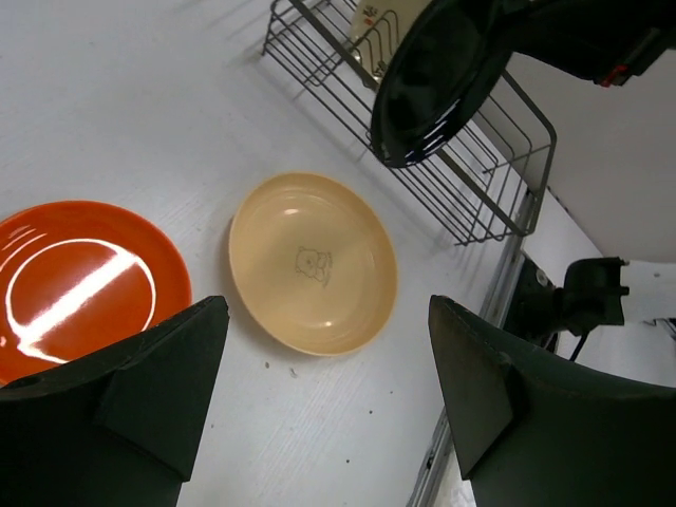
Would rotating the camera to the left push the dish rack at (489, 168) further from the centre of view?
yes
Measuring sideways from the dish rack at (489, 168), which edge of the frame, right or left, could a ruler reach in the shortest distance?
right
